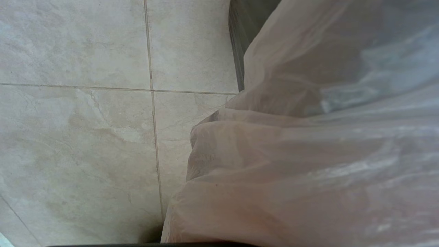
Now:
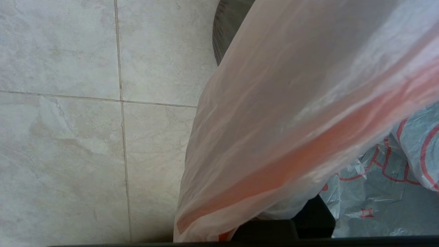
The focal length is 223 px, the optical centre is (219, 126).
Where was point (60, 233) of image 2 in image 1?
[99, 214]
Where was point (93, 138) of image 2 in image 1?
[126, 127]
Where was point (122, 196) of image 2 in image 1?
[154, 181]
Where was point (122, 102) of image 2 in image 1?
[152, 91]
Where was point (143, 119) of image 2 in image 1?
[173, 107]
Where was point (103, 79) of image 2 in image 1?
[133, 70]
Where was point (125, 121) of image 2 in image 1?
[155, 110]
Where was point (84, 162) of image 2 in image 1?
[119, 150]
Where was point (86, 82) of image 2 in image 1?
[118, 73]
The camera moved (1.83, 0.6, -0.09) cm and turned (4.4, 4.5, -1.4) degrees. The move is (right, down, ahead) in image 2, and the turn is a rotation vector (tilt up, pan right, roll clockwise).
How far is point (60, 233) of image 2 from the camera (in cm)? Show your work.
Match in image 1: (99, 214)
Lens distortion: small
With the camera's turn undone = (99, 214) rotated by (-4.4, -4.5, 1.4) degrees = (68, 236)
Disparity in x = 68 − 60 = 8 px, too small to triangulate
Depth ≈ 46.7 cm
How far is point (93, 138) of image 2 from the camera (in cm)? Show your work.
Match in image 1: (126, 127)
Lens distortion: small
With the camera's turn undone = (126, 127) rotated by (-4.4, -4.5, 1.4) degrees = (104, 142)
Disparity in x = 104 − 93 = 11 px
Pixels from centre = 104 − 219 = -115 px
Depth = (focal length × move right − pixels from centre × move ahead) ÷ disparity = (223 × 1.83 − (-115) × (-0.09)) ÷ 11 = (408.09 − 10.35) ÷ 11 = 397.74 ÷ 11 = 36.2 cm
